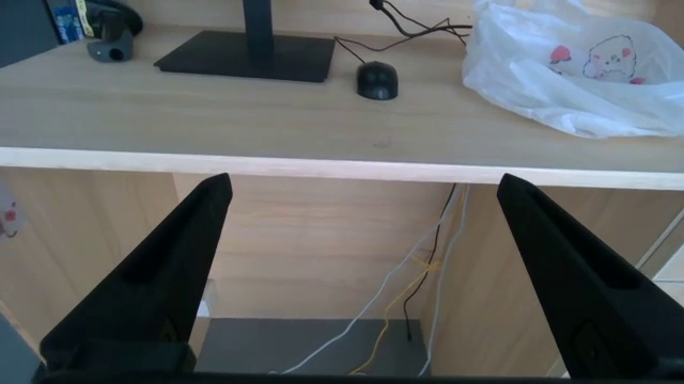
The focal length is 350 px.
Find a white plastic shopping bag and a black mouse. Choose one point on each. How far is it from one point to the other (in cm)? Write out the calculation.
White plastic shopping bag: at (552, 52), depth ≈ 54.9 cm
Black mouse: at (376, 74), depth ≈ 42.3 cm
Difference across the image ≈ 30.7 cm
Depth difference = 54.9 - 42.3 = 12.6 cm
Distance = √(difference across the image² + depth difference²) = √(30.7² + 12.6²) = 33.2 cm
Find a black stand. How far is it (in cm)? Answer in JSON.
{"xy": [260, 54], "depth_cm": 50.9}
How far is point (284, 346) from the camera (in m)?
1.15
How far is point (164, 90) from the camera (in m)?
0.41
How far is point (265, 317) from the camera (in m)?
1.25
